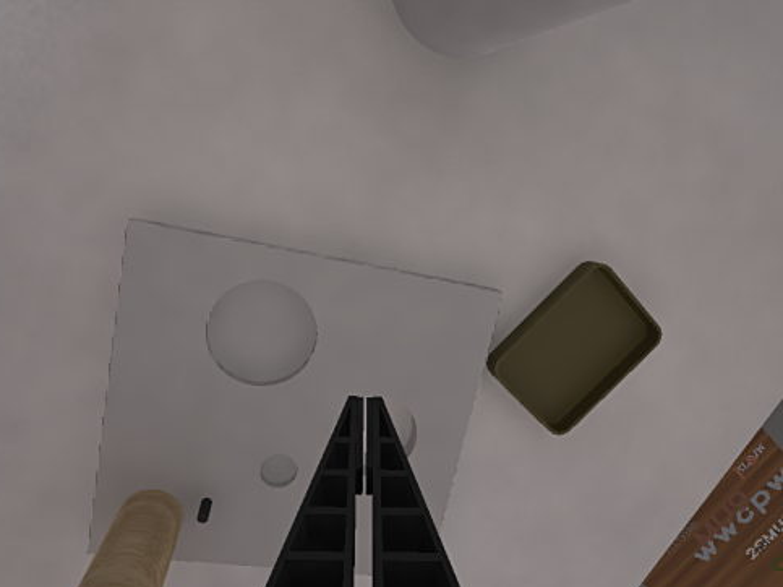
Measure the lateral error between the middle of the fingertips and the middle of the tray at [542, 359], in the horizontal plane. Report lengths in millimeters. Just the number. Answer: 113
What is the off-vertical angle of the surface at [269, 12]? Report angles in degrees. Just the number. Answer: 90
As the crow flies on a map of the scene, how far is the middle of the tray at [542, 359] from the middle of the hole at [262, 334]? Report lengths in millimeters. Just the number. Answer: 144
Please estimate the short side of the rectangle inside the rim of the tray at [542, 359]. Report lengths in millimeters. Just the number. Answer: 50
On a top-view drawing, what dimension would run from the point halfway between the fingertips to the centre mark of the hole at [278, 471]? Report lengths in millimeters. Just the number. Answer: 68
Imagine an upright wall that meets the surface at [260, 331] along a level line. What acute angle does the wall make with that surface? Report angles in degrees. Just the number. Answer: 90
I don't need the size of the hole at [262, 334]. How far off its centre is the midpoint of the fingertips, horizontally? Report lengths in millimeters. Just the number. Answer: 31
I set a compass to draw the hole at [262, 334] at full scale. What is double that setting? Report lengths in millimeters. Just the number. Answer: 45
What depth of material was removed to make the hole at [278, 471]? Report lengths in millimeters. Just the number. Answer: 4
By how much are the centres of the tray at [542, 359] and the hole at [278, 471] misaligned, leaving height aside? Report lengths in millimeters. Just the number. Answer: 147
